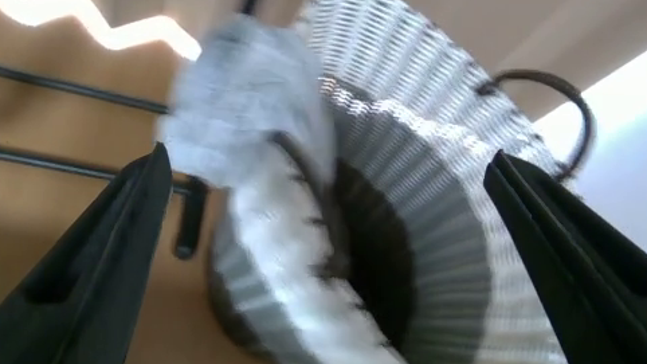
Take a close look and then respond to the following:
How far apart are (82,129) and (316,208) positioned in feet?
1.754

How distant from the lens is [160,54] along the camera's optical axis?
2.625ft

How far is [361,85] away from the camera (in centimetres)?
56.9

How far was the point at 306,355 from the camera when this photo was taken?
482 millimetres

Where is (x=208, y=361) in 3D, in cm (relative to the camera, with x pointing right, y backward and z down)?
(-18.7, -68.9, 29.3)

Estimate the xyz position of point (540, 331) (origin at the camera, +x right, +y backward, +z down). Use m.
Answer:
(0.243, -0.495, 0.168)

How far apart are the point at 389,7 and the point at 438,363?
465 millimetres

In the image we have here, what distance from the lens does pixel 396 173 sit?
675 millimetres

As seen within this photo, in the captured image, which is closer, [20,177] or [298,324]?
[298,324]

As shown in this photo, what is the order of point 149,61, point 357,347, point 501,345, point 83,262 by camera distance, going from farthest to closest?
1. point 149,61
2. point 501,345
3. point 357,347
4. point 83,262

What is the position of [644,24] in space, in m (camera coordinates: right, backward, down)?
(0.580, -0.806, -0.284)

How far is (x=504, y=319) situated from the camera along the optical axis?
0.547m

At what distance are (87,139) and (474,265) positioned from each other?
63.8 centimetres

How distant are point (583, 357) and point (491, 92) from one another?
444 millimetres

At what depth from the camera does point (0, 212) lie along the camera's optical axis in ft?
2.067

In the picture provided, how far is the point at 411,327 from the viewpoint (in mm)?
694

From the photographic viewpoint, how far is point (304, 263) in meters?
0.383

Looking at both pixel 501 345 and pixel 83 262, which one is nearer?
pixel 83 262

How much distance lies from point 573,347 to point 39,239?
2.408 ft

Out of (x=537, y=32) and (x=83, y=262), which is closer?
(x=83, y=262)

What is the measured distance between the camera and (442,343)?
619mm

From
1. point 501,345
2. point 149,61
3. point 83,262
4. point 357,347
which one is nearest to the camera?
point 83,262

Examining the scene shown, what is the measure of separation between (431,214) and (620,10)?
527 millimetres
